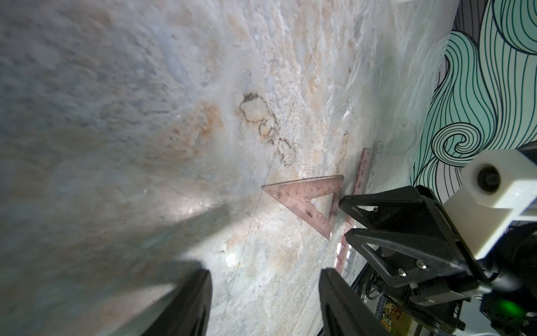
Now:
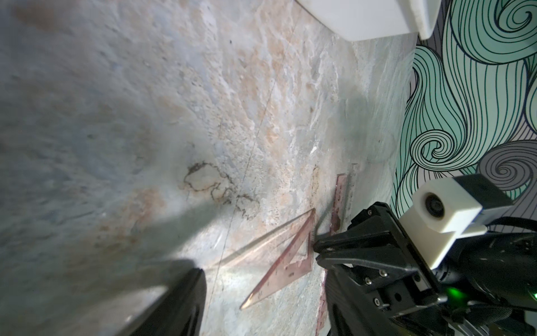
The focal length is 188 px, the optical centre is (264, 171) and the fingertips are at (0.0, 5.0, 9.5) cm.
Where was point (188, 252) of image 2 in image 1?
[236, 180]
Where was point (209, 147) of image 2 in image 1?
[262, 80]
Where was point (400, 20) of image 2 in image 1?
out of view
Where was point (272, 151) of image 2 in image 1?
[312, 103]
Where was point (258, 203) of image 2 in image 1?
[295, 152]
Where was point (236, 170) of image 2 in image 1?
[281, 111]
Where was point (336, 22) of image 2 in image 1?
out of view
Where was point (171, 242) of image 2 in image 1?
[224, 165]
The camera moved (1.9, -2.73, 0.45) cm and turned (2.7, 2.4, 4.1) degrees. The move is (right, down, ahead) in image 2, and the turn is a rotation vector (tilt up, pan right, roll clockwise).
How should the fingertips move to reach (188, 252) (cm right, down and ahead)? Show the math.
In image 1: (236, 180)
Lens distortion: small
Corrected for the turn = (236, 180) rotated by (-2.7, -2.4, -4.1) degrees = (229, 191)
Shift in y = 191 - 252 = -61 px
Pixels from centre = 191 - 171 = 20 px
Depth = (focal length · move down - pixels from centre · move ahead) / shift = (188 · (-2.73) - 20 · 0.45) / (-61) = (-513.24 - 9) / (-61) = -522.24 / (-61) = 8.6 cm
Right of the camera ≈ -3.5 cm
Down from the camera ≈ 3.5 cm
Offset = (right, down, depth) - fingertips = (-3.5, 3.5, 8.6) - (0.0, 5.0, 9.5) = (-3.5, -1.5, -0.9) cm
Between the fingers? no
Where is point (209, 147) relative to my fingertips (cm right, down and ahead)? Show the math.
In image 1: (262, 80)
Lens distortion: small
Corrected for the turn = (262, 80) rotated by (-2.7, -2.4, -4.1) degrees = (248, 91)
Shift in y = 91 - 147 = -56 px
Pixels from centre = 91 - 171 = -80 px
Depth = (focal length · move down - pixels from centre · move ahead) / shift = (188 · (-2.73) - (-80) · 0.45) / (-56) = (-513.24 - (-36)) / (-56) = -477.24 / (-56) = 8.5 cm
Right of the camera = (x - centre x) · depth / focal length = (209 - 264) · 8.5 / 188 = -2.5 cm
Down from the camera = (y - centre y) · depth / focal length = (147 - 171) · 8.5 / 188 = -1.1 cm
Offset = (right, down, depth) - fingertips = (-2.5, -1.1, 8.5) - (0.0, 5.0, 9.5) = (-2.5, -6.1, -1.0) cm
Between the fingers? no
